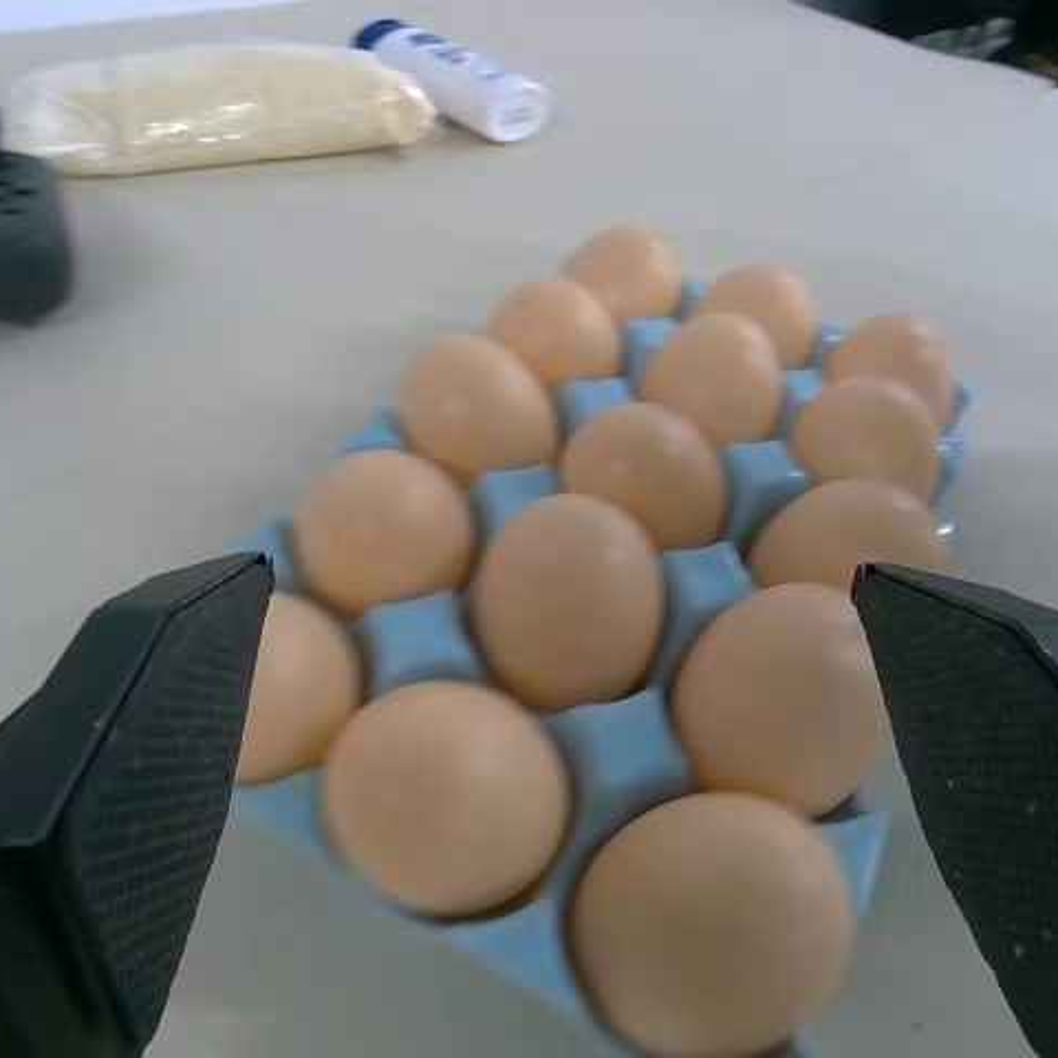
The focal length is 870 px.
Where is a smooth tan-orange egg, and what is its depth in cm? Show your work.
Location: (565, 594)
Edge pixels: (567, 494), (567, 706)
Apparent size = 706 - 494 = 212 px
True size ~ 4.3 cm
Distance = focal length * true size / apparent size = 870 * 4.3 / 212 = 17.6 cm
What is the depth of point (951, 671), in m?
0.08
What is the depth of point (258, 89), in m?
0.38
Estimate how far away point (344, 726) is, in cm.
16.1
